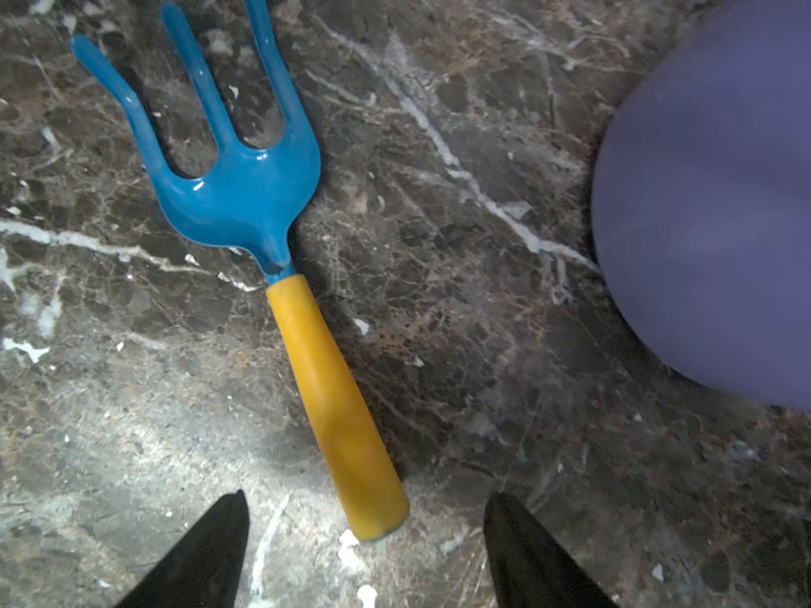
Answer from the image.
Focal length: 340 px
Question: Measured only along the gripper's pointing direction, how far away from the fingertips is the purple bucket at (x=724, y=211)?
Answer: roughly 4.1 cm

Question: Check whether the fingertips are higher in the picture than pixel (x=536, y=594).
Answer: yes

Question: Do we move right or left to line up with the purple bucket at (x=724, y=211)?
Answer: right

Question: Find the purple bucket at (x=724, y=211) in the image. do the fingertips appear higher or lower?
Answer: lower

